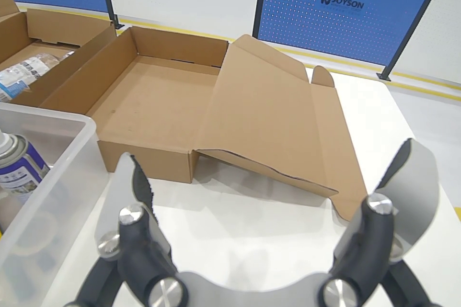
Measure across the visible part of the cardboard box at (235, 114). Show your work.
Real size ≈ 48.3 cm
Edge pixels: (68, 80), (350, 138)
Apparent size = √((350 - 68)² + (138 - 80)²) = 288 px
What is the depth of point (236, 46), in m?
0.483
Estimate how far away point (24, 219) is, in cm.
17.0
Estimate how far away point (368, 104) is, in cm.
53.2
